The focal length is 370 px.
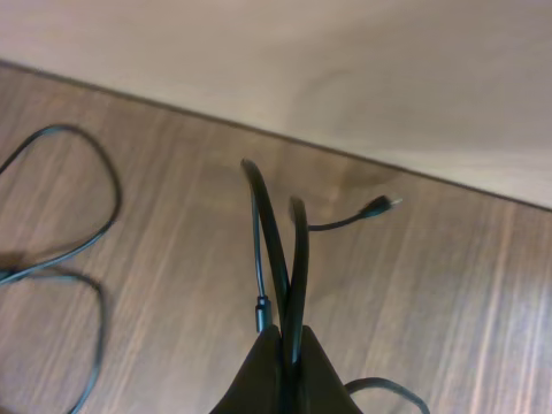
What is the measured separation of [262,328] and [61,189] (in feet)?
0.59

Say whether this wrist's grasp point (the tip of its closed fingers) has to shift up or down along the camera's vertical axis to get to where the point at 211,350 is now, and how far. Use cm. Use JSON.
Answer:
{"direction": "down", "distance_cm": 6.2}

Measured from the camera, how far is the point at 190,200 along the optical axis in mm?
272

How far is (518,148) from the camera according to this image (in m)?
0.19

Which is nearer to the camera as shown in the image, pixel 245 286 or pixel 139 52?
pixel 139 52

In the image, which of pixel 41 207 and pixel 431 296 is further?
pixel 41 207

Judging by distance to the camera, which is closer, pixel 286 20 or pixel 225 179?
pixel 286 20

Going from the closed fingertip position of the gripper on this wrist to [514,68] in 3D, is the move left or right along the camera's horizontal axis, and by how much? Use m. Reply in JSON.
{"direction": "right", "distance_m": 0.085}

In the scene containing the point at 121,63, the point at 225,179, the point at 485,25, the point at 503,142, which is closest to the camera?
the point at 485,25

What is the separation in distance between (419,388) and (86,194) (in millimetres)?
268

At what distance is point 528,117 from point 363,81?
75 millimetres

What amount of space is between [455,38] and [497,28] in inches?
0.54

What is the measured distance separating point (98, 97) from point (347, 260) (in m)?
0.23

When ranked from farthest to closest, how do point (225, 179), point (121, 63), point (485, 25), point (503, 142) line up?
point (225, 179), point (121, 63), point (503, 142), point (485, 25)

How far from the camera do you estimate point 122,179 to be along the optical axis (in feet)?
0.91

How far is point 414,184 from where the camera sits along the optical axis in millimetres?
265

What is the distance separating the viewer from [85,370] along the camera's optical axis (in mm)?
255

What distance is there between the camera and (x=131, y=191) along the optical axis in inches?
10.84

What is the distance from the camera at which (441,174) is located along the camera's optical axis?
0.847ft

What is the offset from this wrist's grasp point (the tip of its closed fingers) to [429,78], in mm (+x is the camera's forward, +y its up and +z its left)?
(62, 90, -63)

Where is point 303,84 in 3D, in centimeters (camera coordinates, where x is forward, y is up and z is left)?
(19.5, 6.4, -1.4)

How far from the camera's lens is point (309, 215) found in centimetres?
26.6

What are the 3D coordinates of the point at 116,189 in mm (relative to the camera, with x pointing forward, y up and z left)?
(276, 13, 116)

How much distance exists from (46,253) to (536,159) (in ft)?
1.05

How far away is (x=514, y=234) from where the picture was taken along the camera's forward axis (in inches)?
10.06

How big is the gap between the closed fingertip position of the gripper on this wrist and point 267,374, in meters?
0.03

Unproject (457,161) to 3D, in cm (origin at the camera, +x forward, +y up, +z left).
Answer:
(22.9, 2.8, -11.3)
